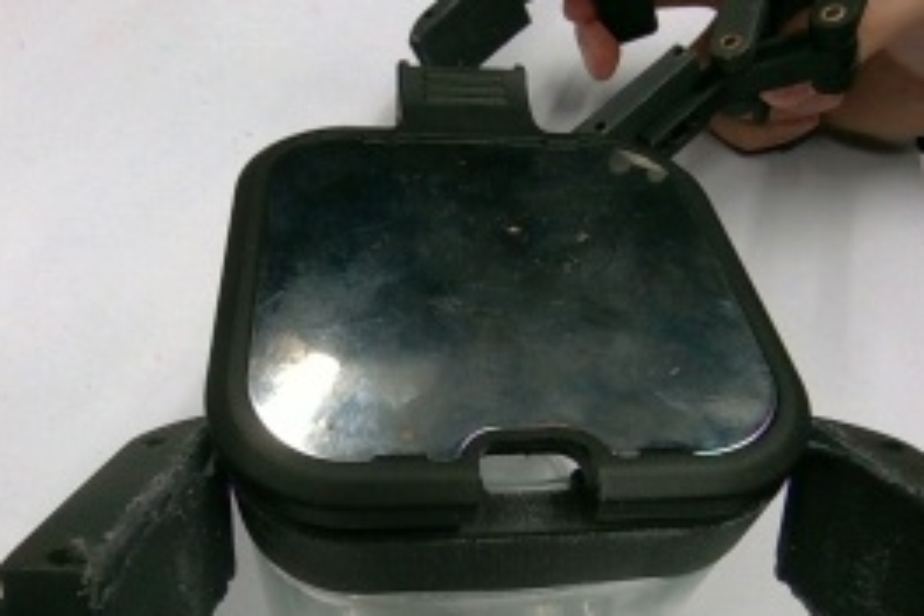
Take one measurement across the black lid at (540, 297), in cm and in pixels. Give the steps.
Physical size ≈ 6.1 cm
Edges: (222, 297), (754, 297)
Size in the image = 754 - 222 = 532 px
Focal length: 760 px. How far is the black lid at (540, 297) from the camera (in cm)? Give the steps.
Distance = focal length × physical size / size in the image = 760 × 6.1 / 532 = 8.7 cm
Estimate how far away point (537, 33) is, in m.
0.325
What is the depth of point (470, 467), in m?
0.074
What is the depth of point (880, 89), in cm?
25.6
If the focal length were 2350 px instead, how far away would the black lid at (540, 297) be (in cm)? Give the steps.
Distance = focal length × physical size / size in the image = 2350 × 6.1 / 532 = 26.9 cm
